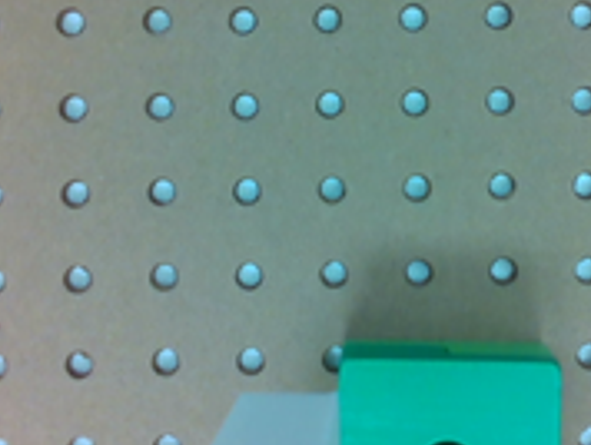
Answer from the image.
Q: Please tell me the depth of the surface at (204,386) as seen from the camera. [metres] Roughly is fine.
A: 0.31 metres
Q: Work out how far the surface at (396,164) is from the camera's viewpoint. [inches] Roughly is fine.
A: 12 inches
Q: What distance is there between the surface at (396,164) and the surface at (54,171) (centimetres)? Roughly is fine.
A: 10 centimetres
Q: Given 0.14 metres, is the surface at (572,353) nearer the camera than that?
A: No
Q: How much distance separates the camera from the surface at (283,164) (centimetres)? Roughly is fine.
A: 31 centimetres
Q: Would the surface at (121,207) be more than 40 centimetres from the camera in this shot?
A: No
